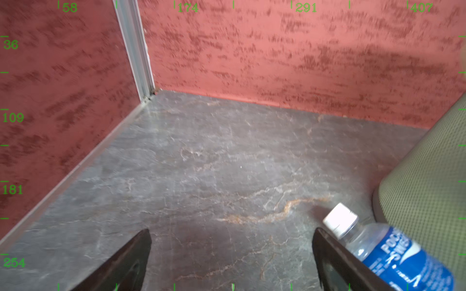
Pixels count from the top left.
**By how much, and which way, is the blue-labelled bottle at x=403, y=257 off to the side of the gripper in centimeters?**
14.9 cm to the right

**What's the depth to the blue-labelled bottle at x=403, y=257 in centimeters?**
14.0 cm

